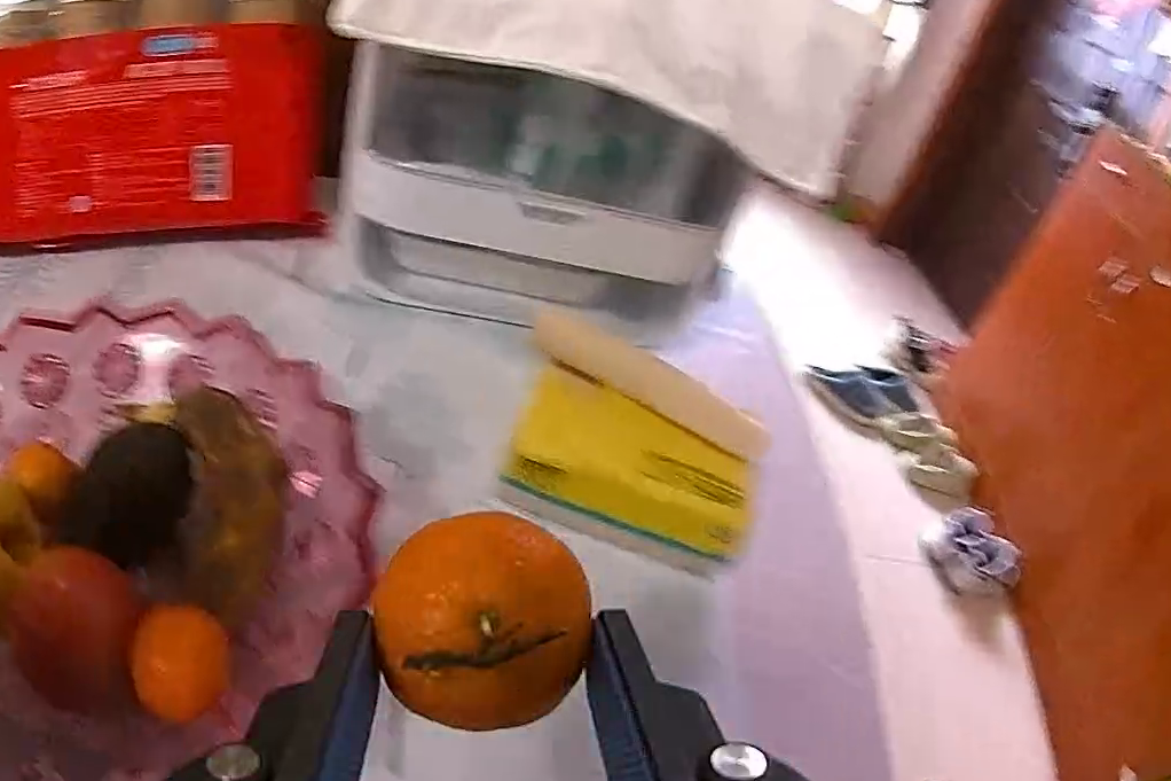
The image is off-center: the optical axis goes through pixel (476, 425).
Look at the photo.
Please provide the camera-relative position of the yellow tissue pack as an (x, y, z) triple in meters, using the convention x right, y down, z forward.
(0.055, 0.003, 0.351)
